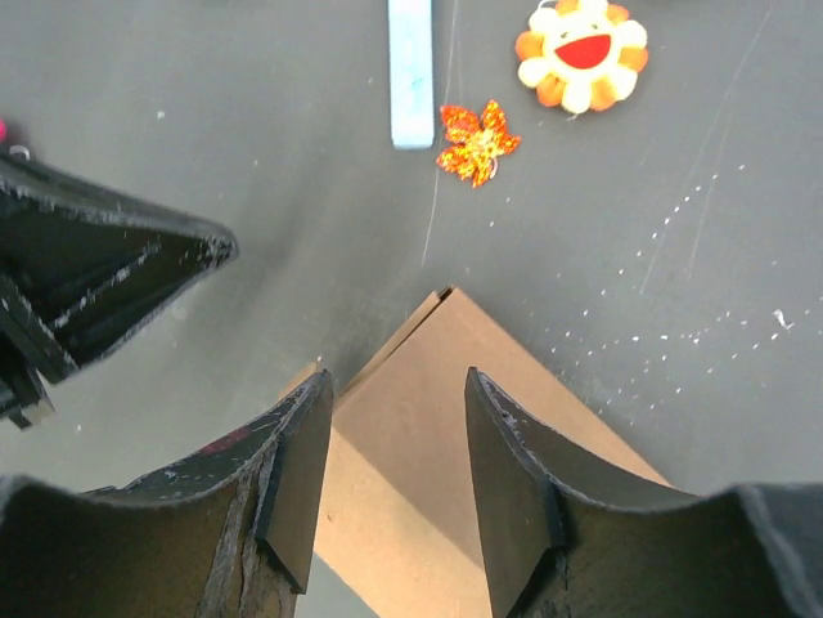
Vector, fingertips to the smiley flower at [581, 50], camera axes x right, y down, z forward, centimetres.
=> [9.4, -15.9, 11.6]
